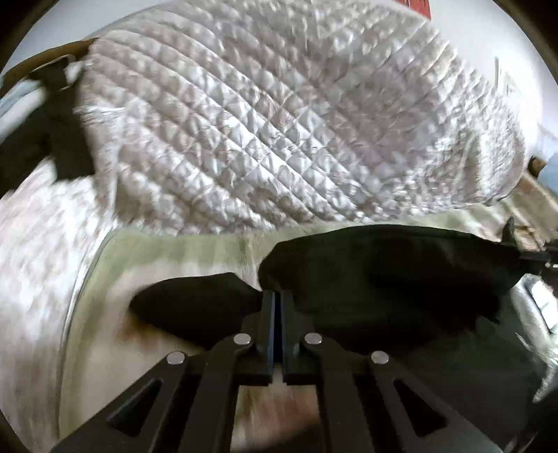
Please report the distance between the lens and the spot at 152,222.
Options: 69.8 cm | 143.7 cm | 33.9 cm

33.9 cm

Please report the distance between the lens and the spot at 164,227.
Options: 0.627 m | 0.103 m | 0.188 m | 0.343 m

0.343 m

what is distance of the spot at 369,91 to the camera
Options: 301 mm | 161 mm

301 mm

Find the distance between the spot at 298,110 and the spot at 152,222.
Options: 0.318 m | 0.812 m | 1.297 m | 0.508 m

0.318 m

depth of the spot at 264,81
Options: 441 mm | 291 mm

291 mm

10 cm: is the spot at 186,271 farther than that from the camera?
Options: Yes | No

Yes

